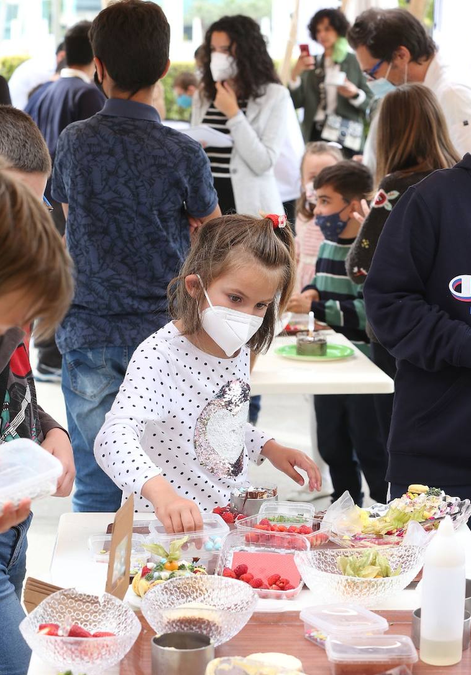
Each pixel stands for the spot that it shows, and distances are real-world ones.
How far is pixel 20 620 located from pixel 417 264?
4.20 ft

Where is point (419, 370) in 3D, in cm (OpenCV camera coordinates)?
(47, 8, 255)

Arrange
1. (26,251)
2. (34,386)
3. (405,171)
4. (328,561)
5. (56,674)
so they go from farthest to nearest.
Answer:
(405,171)
(34,386)
(328,561)
(56,674)
(26,251)

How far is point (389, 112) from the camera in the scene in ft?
12.5

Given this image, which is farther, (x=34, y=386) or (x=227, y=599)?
(x=34, y=386)

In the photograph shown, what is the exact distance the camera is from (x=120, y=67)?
3.27 metres

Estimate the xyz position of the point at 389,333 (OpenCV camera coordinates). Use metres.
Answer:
(0.39, -0.01, 2.54)

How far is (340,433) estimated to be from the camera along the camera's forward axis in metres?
4.53

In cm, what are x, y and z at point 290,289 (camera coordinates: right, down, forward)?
(14, -13, 263)

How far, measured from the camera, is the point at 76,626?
60.1 inches

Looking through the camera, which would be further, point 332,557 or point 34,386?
point 34,386

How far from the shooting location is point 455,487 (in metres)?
2.45

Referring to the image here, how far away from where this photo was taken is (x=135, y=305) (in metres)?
3.29

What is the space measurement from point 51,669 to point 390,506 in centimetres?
92

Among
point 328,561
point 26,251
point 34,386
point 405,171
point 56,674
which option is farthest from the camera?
point 405,171

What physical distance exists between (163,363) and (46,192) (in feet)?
6.00

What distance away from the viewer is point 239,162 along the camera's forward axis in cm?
512

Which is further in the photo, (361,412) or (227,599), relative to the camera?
(361,412)

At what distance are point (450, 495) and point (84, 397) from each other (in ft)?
4.62

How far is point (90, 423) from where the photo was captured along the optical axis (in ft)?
11.0

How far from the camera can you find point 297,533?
206cm

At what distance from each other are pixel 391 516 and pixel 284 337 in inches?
89.4

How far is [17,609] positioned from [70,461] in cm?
34
